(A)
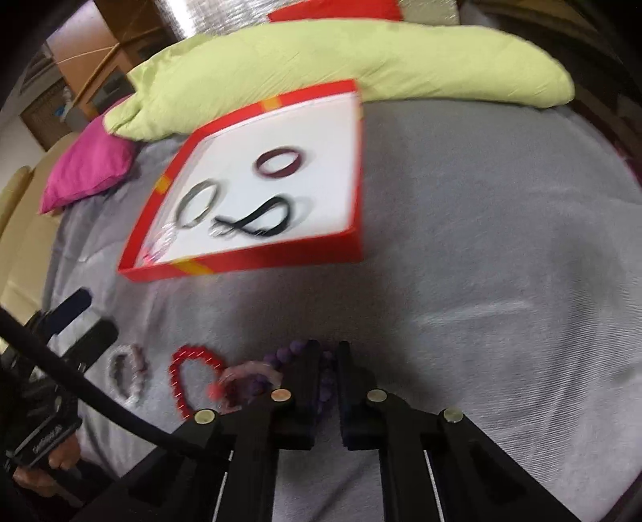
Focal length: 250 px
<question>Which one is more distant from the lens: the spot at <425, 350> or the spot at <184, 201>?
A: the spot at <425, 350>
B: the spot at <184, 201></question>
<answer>B: the spot at <184, 201></answer>
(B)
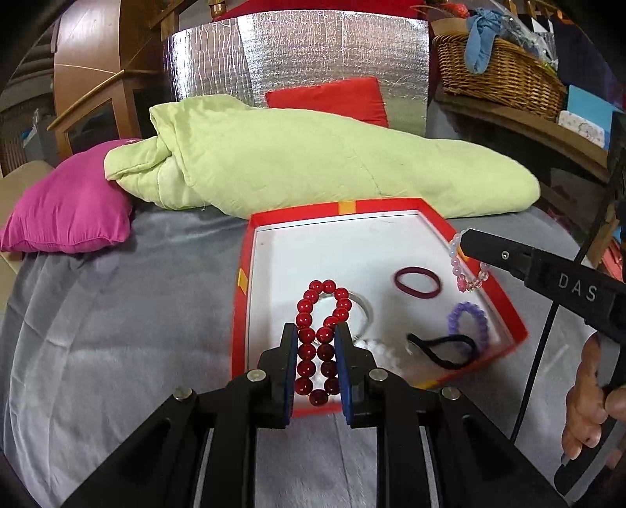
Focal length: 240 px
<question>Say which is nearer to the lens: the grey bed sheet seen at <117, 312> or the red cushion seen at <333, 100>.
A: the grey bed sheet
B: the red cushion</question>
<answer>A: the grey bed sheet</answer>
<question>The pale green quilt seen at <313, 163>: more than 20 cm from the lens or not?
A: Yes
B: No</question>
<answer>A: Yes</answer>
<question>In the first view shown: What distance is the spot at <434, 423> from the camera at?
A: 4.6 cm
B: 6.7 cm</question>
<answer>B: 6.7 cm</answer>
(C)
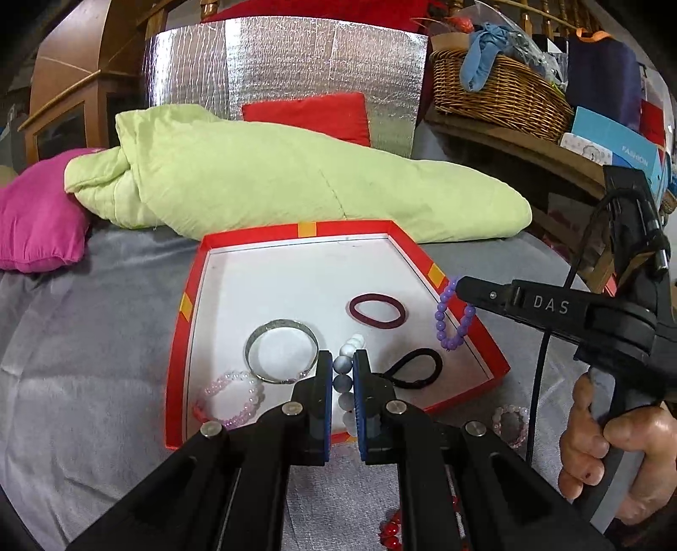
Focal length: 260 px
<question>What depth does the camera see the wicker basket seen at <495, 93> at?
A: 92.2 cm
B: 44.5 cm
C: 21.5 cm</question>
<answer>B: 44.5 cm</answer>
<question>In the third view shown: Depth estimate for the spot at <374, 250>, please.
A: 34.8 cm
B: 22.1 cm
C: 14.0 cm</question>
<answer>A: 34.8 cm</answer>
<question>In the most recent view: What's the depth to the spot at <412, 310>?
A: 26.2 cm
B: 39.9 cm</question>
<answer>A: 26.2 cm</answer>
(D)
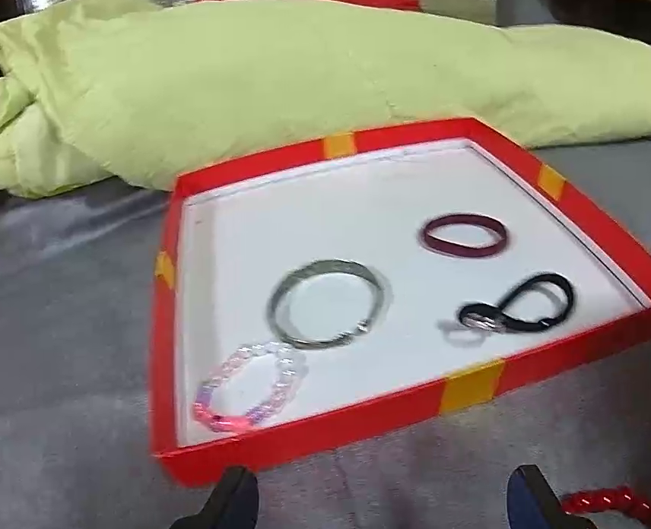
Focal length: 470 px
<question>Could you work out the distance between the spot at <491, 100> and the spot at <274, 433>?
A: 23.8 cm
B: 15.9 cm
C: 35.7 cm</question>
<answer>C: 35.7 cm</answer>
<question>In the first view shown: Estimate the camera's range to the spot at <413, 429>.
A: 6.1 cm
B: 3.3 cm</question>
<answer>A: 6.1 cm</answer>
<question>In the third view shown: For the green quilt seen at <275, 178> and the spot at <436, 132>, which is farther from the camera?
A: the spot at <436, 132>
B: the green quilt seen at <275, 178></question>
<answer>A: the spot at <436, 132></answer>
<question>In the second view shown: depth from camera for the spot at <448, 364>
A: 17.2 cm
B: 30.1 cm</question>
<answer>A: 17.2 cm</answer>
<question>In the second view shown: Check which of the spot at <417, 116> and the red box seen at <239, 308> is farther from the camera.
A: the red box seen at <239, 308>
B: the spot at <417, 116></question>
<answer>B: the spot at <417, 116></answer>
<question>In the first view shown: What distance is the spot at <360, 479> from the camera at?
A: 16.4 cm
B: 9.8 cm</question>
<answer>B: 9.8 cm</answer>
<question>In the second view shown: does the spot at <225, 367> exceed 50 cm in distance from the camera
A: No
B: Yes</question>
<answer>A: No</answer>
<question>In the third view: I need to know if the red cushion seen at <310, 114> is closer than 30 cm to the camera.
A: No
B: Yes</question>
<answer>A: No</answer>
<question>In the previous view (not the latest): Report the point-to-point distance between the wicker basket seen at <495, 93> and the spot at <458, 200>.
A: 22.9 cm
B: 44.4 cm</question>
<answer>B: 44.4 cm</answer>
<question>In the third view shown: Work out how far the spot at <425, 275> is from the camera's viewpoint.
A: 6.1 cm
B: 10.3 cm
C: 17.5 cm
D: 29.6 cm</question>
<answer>D: 29.6 cm</answer>
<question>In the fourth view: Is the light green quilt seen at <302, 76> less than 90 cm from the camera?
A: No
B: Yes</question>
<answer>B: Yes</answer>
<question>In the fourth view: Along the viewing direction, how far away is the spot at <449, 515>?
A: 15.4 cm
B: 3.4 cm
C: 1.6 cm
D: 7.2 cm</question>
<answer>A: 15.4 cm</answer>
